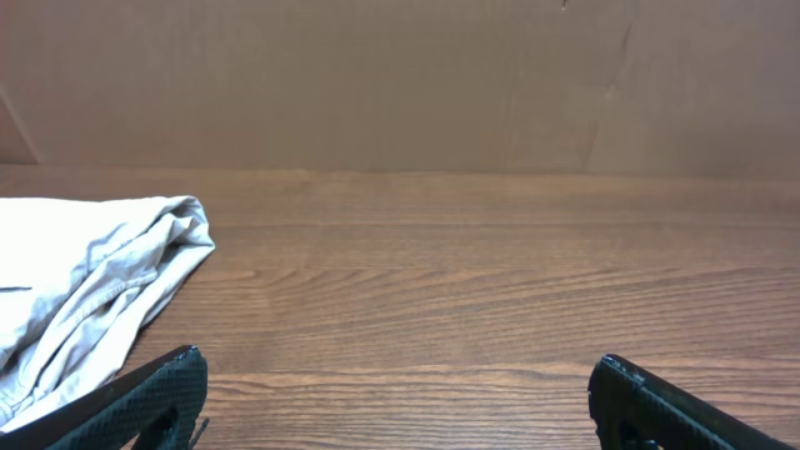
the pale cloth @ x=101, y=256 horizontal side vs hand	Left
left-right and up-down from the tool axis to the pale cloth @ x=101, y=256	23.0 cm to the left; 8.5 cm down
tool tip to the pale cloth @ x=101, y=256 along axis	19.6 cm
